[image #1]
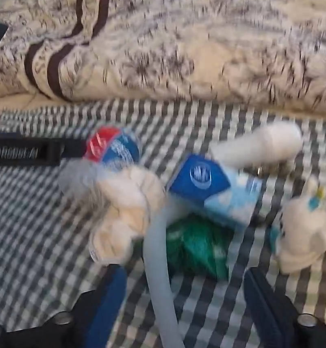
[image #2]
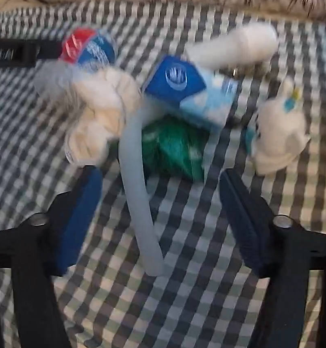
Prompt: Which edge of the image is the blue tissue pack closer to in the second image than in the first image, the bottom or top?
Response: top

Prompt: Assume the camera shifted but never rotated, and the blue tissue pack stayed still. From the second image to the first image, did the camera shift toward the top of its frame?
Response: yes

